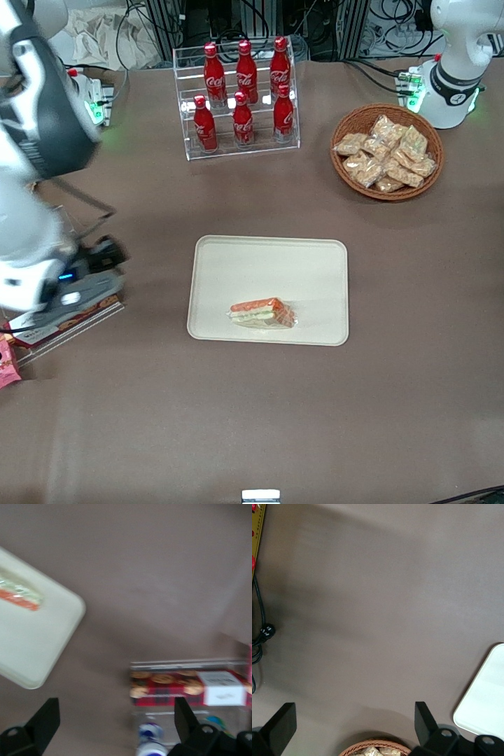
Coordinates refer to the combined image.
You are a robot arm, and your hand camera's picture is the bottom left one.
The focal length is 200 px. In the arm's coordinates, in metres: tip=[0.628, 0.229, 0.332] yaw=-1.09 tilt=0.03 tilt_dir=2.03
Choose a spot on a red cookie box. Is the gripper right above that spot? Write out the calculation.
Red cookie box: at (171, 689)
Where the gripper would land: (132, 634)
Error right in the picture ≈ 0.076 m
Error up in the picture ≈ -0.092 m
Picture right, in the arm's axes = (cos(yaw), sin(yaw)) = (cos(-1.09), sin(-1.09)) = (0.462, -0.887)
Picture up, in the arm's axes = (-sin(yaw), cos(yaw)) = (0.887, 0.462)
Move = error right × picture right + error up × picture up = 0.076 × (0.462, -0.887) + (-0.092) × (0.887, 0.462) = (-0.046, -0.110) m
Target = tip + move = (0.628, 0.229) + (-0.046, -0.110) = (0.582, 0.119) m
Distance to move = √((-0.046)² + (-0.110)²) = 0.119 m
Lined up (within 0.02 m)? 0.119 ≥ 0.02, so no
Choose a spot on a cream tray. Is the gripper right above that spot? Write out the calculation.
Cream tray: at (8, 640)
Where the gripper would land: (132, 634)
Error right in the picture ≈ -0.305 m
Error up in the picture ≈ -0.009 m
Picture right, in the arm's axes = (cos(yaw), sin(yaw)) = (cos(-1.09), sin(-1.09)) = (0.462, -0.887)
Picture up, in the arm's axes = (-sin(yaw), cos(yaw)) = (0.887, 0.462)
Move = error right × picture right + error up × picture up = -0.305 × (0.462, -0.887) + (-0.009) × (0.887, 0.462) = (-0.149, 0.266) m
Target = tip + move = (0.628, 0.229) + (-0.149, 0.266) = (0.479, 0.495) m
Distance to move = √((-0.149)² + 0.266²) = 0.305 m
Lined up (within 0.02 m)? 0.305 ≥ 0.02, so no
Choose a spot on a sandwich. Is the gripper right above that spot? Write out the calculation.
Sandwich: at (4, 587)
Where the gripper would land: (132, 634)
Error right in the picture ≈ -0.294 m
Error up in the picture ≈ 0.118 m
Picture right, in the arm's axes = (cos(yaw), sin(yaw)) = (cos(-1.09), sin(-1.09)) = (0.462, -0.887)
Picture up, in the arm's axes = (-sin(yaw), cos(yaw)) = (0.887, 0.462)
Move = error right × picture right + error up × picture up = -0.294 × (0.462, -0.887) + 0.118 × (0.887, 0.462) = (-0.031, 0.315) m
Target = tip + move = (0.628, 0.229) + (-0.031, 0.315) = (0.597, 0.544) m
Distance to move = √((-0.031)² + 0.315²) = 0.317 m
Lined up (within 0.02 m)? 0.317 ≥ 0.02, so no
